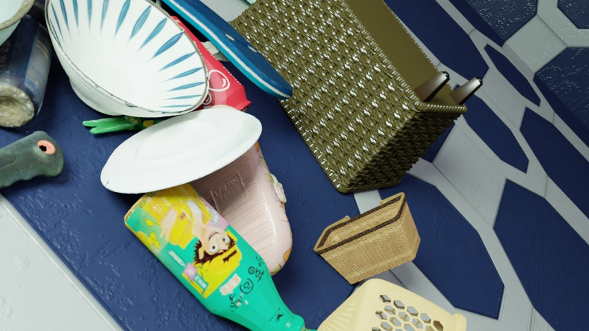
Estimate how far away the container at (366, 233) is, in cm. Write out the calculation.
Edge pixels: (315, 252), (410, 210)
Physical span ≈ 12.1 cm
Span in pixels = sqrt((410 - 315)^2 + (252 - 210)^2) = 104 px
Focal length ≈ 630 px
Depth = focal length * physical span / span in pixels = 630 * 12.1 / 104 = 73.3 cm
